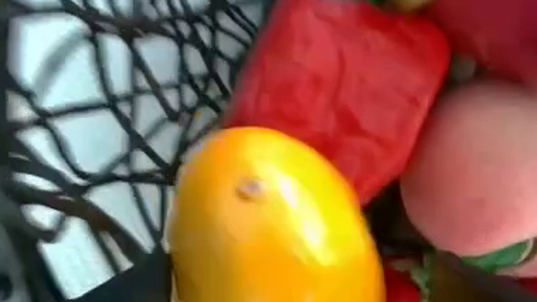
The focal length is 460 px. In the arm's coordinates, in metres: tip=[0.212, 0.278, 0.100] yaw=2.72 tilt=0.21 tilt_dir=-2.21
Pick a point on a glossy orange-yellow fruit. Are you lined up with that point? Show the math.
Glossy orange-yellow fruit: at (272, 281)
Spot straight below the gripper: (312, 281)
Gap right in the picture ≈ -0.011 m
Gap up in the picture ≈ 0.004 m
Picture right, in the arm's axes = (cos(yaw), sin(yaw)) = (cos(2.72), sin(2.72)) = (-0.912, 0.409)
Picture up, in the arm's axes = (-sin(yaw), cos(yaw)) = (-0.409, -0.912)
Move = gap right × picture right + gap up × picture up = -0.011 × (-0.912, 0.409) + 0.004 × (-0.409, -0.912) = (0.008, -0.008) m
Target = tip + move = (0.212, 0.278) + (0.008, -0.008) = (0.220, 0.270) m
Length of the move = √(0.008² + (-0.008)²) = 0.011 m
Lined up (within 0.02 m)? 0.011 < 0.02, so yes
